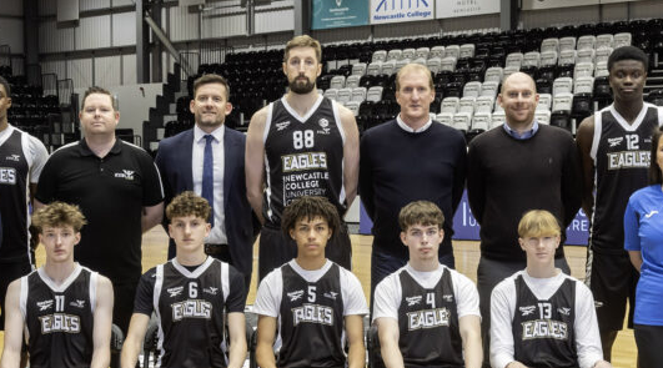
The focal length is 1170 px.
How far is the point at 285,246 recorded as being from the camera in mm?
5118

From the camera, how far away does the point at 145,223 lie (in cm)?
544

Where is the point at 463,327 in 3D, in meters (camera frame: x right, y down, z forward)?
(0.50, 0.55, 4.44)

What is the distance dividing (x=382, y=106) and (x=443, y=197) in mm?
15759

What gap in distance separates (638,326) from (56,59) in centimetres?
2847

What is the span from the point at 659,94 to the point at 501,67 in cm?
336

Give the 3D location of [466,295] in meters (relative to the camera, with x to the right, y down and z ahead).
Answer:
(0.52, 0.43, 4.52)

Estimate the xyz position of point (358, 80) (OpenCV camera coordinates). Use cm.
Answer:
(53, -203, 2321)

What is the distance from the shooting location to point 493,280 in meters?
5.15

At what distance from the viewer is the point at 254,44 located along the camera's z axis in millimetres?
27713

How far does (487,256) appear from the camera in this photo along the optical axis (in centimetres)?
523

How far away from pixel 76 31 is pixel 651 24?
16079mm

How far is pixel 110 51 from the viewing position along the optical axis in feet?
99.0

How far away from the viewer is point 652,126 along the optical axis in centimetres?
518

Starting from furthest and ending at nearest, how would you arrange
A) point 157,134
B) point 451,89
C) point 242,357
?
point 157,134, point 451,89, point 242,357

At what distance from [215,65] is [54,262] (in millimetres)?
23772

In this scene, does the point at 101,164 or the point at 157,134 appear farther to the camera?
the point at 157,134

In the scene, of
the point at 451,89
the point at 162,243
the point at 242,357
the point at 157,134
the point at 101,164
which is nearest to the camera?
the point at 242,357

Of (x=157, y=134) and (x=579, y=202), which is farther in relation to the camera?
(x=157, y=134)

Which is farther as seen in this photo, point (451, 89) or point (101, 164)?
point (451, 89)

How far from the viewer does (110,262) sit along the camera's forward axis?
5.22 m

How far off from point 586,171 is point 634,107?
0.35m

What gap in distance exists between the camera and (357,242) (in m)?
17.2
